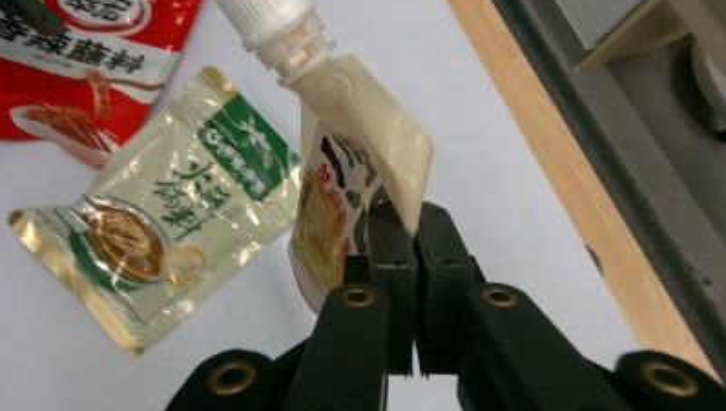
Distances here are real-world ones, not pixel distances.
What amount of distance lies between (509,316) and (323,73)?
6.3 centimetres

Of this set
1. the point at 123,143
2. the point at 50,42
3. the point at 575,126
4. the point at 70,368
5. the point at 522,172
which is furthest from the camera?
the point at 575,126

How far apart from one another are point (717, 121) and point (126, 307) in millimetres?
1978

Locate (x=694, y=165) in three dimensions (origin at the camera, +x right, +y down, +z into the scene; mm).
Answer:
(1177, -143, 1377)

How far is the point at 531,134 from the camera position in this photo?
44.5 centimetres

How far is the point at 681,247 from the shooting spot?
1238 millimetres

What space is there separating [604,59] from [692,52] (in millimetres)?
431

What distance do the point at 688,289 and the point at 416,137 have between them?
150.3cm

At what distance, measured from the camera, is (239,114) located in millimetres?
304

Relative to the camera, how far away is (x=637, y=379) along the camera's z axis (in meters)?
0.052

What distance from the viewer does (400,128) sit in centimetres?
8.8

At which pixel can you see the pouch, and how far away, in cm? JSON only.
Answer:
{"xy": [349, 200], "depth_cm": 10.6}

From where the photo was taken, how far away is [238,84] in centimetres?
35.4

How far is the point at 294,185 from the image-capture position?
310mm

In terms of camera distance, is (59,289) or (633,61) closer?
(59,289)

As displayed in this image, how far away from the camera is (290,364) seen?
63mm

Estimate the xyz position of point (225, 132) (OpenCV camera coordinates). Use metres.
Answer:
(-0.106, -0.056, 0.306)
